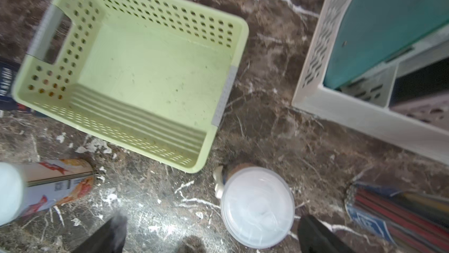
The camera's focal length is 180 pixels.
Operator: How far does the hand have to reach forward to get level with the white-lidded can seen at [11, 191]?
(A) 3.4 cm
(B) 5.4 cm
(C) 13.3 cm
(D) 8.4 cm
Robot: (D) 8.4 cm
Operator: For alignment with the white lid seen at [256, 203], what lateral step should the arm take?
(A) right by 4.2 cm
(B) left by 4.2 cm
Robot: (A) right by 4.2 cm
Operator: Determine if the white-lidded can seen at [11, 191] is positioned left of the end effector.
(A) Yes
(B) No
Robot: (A) Yes
Operator: how far do the fingers have to go forward to get to the white lid seen at [256, 203]
(A) 3.2 cm
(B) 5.3 cm
Robot: (B) 5.3 cm
